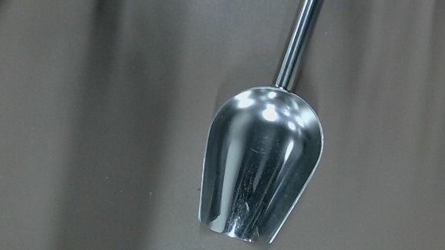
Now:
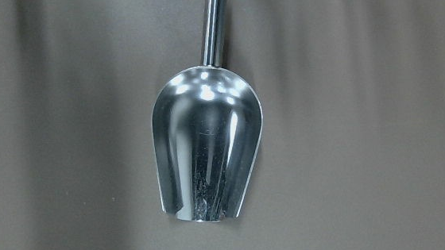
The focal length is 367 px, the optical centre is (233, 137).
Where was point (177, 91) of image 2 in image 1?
[240, 105]
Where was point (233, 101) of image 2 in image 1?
[293, 127]
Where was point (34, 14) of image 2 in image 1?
out of view
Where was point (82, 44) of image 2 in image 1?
[155, 32]
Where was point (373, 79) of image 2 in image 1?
[440, 135]
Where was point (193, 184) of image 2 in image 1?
[233, 198]
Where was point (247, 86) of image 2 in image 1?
[314, 118]
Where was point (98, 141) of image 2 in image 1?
[148, 133]
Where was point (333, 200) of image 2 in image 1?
[368, 247]
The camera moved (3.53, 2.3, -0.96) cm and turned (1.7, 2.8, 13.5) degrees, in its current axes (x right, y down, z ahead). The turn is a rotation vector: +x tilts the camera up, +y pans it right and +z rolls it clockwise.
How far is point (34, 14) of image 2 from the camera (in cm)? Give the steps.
Same point in image 1: out of view, so can't triangulate
Depth by eye ≈ 34.8 cm
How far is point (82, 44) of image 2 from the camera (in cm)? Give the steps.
Same point in image 1: (155, 32)
Lens distortion: small
With the camera's turn undone = (155, 32) rotated by (-1.7, -2.8, -13.5) degrees = (115, 66)
Parallax in x = 115 - 82 = 33 px
Pixels from centre = 115 - 233 = -118 px
Depth = (focal length · move right - pixels from centre · move ahead) / parallax = (367 · 3.53 - (-118) · (-0.96)) / 33 = (1295.51 - 113.28) / 33 = 1182.23 / 33 = 35.8 cm
